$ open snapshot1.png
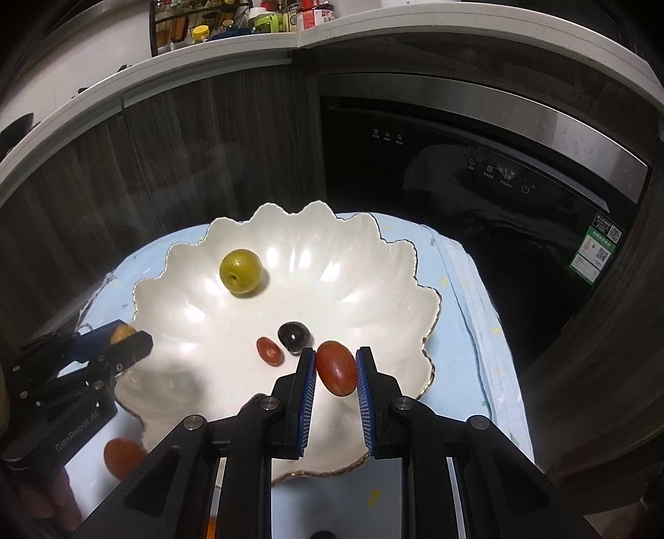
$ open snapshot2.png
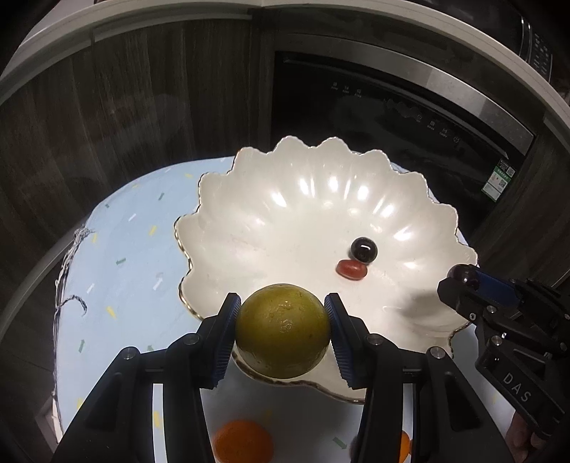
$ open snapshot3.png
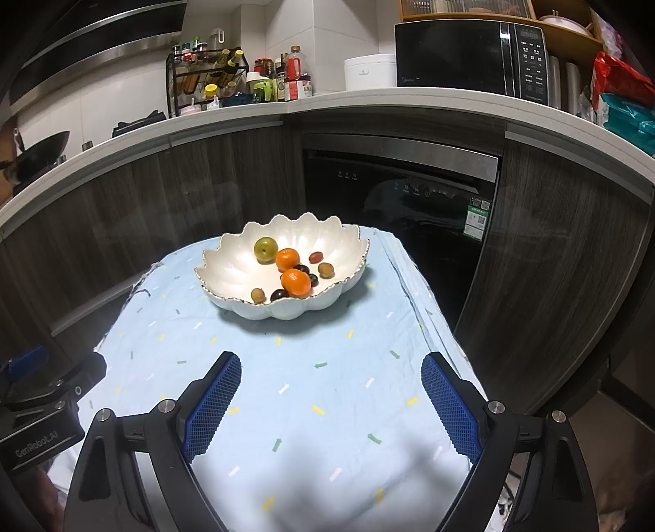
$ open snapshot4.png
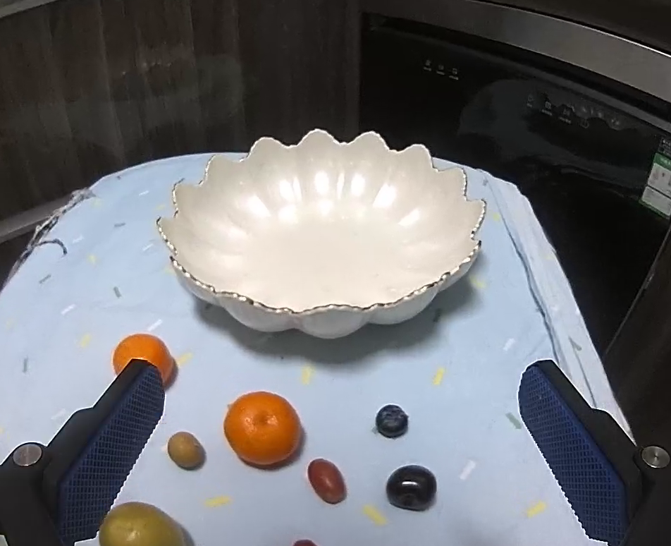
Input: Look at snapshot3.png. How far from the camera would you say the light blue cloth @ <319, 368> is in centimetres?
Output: 28.8 centimeters
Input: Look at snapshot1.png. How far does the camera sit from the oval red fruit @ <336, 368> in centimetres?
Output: 10.9 centimeters
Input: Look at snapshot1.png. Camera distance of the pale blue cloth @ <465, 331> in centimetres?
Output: 22.5 centimeters
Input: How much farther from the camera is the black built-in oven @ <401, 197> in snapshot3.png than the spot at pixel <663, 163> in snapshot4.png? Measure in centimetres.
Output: 18.6 centimeters
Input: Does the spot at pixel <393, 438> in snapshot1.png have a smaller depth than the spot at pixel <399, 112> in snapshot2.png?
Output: yes
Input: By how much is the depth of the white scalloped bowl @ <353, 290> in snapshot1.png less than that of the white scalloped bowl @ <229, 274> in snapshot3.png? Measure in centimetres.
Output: 17.6 centimeters
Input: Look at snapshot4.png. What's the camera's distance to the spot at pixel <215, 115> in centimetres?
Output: 68.5 centimeters
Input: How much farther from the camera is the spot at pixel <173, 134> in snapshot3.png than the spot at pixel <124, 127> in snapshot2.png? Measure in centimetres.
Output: 19.6 centimeters
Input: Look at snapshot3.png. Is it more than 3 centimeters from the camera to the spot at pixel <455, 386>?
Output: yes
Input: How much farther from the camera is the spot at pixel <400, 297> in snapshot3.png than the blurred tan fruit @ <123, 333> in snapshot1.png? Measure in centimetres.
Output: 25.1 centimeters
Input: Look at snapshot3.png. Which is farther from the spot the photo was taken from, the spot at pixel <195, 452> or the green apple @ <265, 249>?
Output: the green apple @ <265, 249>
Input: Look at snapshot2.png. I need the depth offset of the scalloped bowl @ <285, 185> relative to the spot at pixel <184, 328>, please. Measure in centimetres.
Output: 8.6 centimeters
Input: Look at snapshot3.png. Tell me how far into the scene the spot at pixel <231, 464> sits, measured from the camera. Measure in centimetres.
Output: 18.6 centimeters
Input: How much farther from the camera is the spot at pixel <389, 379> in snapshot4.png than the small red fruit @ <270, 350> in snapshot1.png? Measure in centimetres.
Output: 10.0 centimeters
